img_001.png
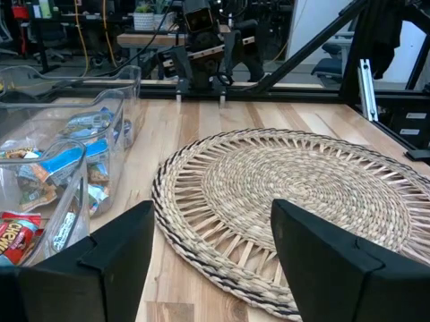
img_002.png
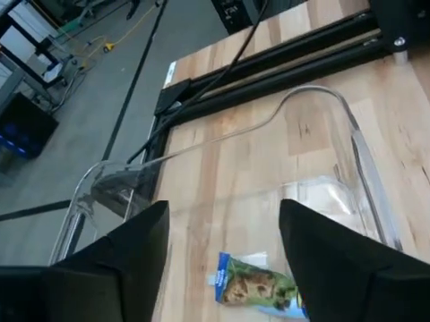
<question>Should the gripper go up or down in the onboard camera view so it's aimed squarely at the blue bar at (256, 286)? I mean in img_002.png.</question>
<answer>Down</answer>
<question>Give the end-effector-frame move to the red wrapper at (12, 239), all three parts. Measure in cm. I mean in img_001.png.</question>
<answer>14.8 centimeters left, 7.7 centimeters down, 9.4 centimeters forward</answer>
